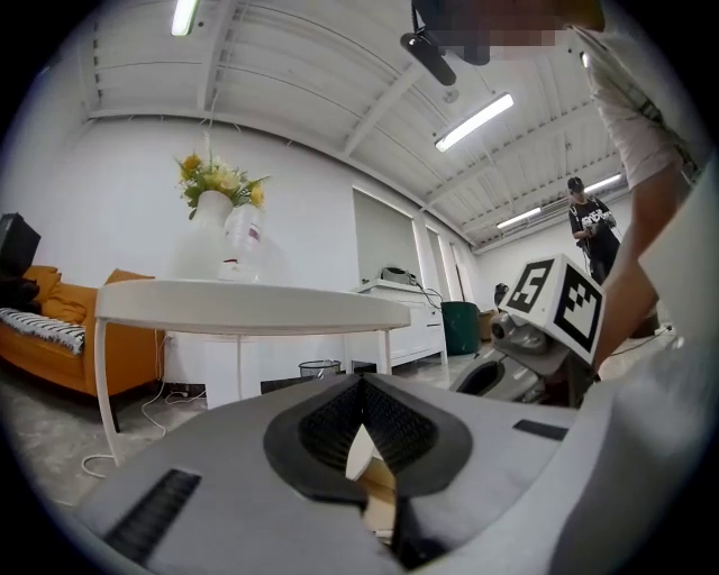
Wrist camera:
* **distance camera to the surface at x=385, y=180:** 248 cm.
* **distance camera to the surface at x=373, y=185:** 258 cm.
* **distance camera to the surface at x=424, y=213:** 345 cm.
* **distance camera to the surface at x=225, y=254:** 94 cm.
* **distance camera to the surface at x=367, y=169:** 226 cm.
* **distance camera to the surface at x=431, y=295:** 173 cm.
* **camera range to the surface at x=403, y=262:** 259 cm.
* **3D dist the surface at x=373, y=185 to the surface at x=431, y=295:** 205 cm.
